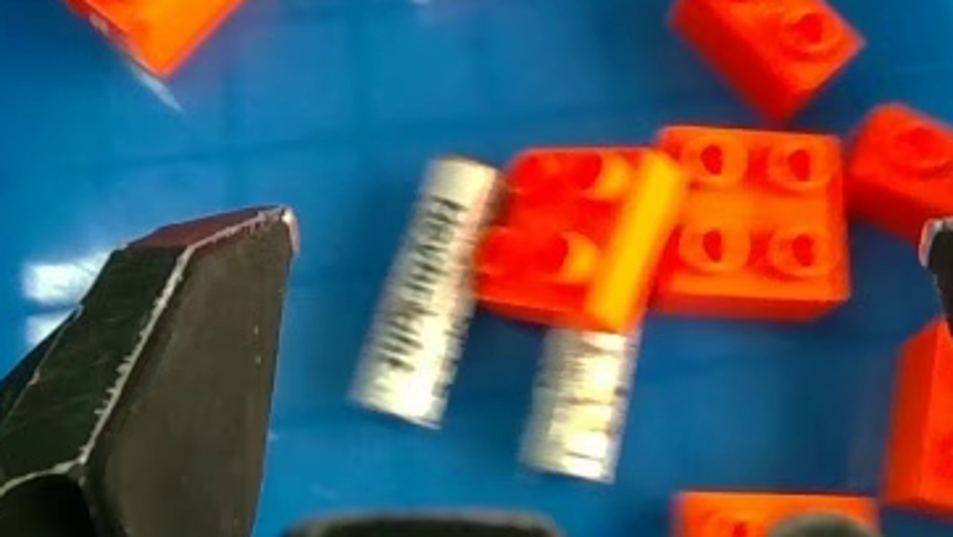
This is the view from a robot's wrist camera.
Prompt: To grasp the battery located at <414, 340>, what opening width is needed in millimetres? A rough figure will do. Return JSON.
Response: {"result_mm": 14}

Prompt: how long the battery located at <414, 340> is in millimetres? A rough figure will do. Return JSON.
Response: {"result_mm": 44}

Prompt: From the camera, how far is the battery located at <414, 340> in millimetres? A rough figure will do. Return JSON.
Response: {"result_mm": 171}

